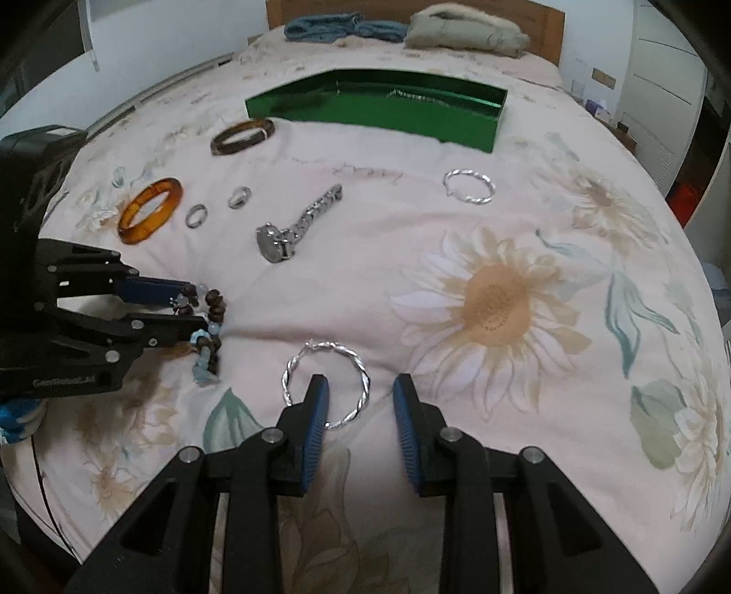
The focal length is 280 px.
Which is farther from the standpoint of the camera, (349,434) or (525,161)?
(525,161)

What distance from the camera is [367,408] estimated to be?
0.100 m

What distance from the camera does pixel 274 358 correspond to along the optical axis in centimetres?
11.5

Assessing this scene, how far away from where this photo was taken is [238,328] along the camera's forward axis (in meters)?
0.124

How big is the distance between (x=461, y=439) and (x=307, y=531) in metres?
0.065

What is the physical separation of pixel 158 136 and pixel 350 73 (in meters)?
0.361

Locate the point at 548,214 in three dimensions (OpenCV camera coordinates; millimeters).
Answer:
(128, -64, 154)

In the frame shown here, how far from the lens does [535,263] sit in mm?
128

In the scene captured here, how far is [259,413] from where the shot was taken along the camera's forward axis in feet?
0.335

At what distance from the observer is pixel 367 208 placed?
0.524ft

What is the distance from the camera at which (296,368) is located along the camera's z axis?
0.366 ft

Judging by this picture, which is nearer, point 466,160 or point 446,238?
point 446,238

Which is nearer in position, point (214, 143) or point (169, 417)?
point (169, 417)

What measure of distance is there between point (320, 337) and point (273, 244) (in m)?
0.066

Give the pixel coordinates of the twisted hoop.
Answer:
(327,387)

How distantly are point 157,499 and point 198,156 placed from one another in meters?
0.319

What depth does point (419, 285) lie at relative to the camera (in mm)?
125

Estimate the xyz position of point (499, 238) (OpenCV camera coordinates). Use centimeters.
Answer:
(7.7, -3.9, 14.0)

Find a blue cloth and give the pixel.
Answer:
[343, 24]
